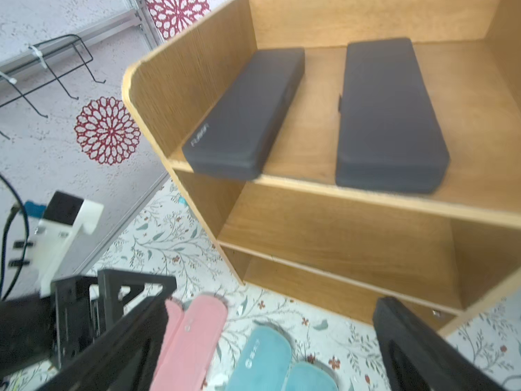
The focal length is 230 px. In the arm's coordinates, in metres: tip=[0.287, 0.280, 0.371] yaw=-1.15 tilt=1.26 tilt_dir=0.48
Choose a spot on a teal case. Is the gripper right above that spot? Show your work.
Teal case: pixel (259, 372)
Spot straight below the gripper: (284, 339)
Offset right in the picture ≈ -0.084 m
Offset up in the picture ≈ 0.033 m, after correcting for the viewing angle (in raw pixels, the point is below the landing spot)
Picture right, in the arm's axes = (cos(yaw), sin(yaw)) = (cos(-1.15), sin(-1.15)) = (0.408, -0.913)
Picture up, in the arm's axes = (-sin(yaw), cos(yaw)) = (0.913, 0.408)
Move = offset right · picture right + offset up · picture up = -0.084 · (0.408, -0.913) + 0.033 · (0.913, 0.408) = (-0.004, 0.090) m
Goal = tip + move = (0.287, 0.280) + (-0.004, 0.090) = (0.283, 0.370) m
Length of the move = √((-0.004)² + 0.090²) = 0.090 m
Lined up (within 0.02 m)? 0.090 ≥ 0.02, so no
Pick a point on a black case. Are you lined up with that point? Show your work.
Black case: pixel (392, 148)
Spot straight below the gripper: (284, 339)
Offset right in the picture ≈ 0.081 m
Offset up in the picture ≈ 0.094 m
Picture right, in the arm's axes = (cos(yaw), sin(yaw)) = (cos(-1.15), sin(-1.15)) = (0.408, -0.913)
Picture up, in the arm's axes = (-sin(yaw), cos(yaw)) = (0.913, 0.408)
Move = offset right · picture right + offset up · picture up = 0.081 · (0.408, -0.913) + 0.094 · (0.913, 0.408) = (0.119, -0.036) m
Goal = tip + move = (0.287, 0.280) + (0.119, -0.036) = (0.406, 0.244) m
Length of the move = √(0.119² + (-0.036)²) = 0.124 m
Lined up (within 0.02 m)? 0.124 ≥ 0.02, so no
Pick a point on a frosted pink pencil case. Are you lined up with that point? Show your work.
Frosted pink pencil case: pixel (185, 358)
Spot straight below the gripper: (284, 339)
Offset right in the picture ≈ -0.218 m
Offset up in the picture ≈ 0.054 m, after correcting for the viewing angle (in raw pixels, the point is below the landing spot)
Picture right, in the arm's axes = (cos(yaw), sin(yaw)) = (cos(-1.15), sin(-1.15)) = (0.408, -0.913)
Picture up, in the arm's axes = (-sin(yaw), cos(yaw)) = (0.913, 0.408)
Move = offset right · picture right + offset up · picture up = -0.218 · (0.408, -0.913) + 0.054 · (0.913, 0.408) = (-0.040, 0.221) m
Goal = tip + move = (0.287, 0.280) + (-0.040, 0.221) = (0.247, 0.501) m
Length of the move = √((-0.040)² + 0.221²) = 0.225 m
Lined up (within 0.02 m)? 0.225 ≥ 0.02, so no
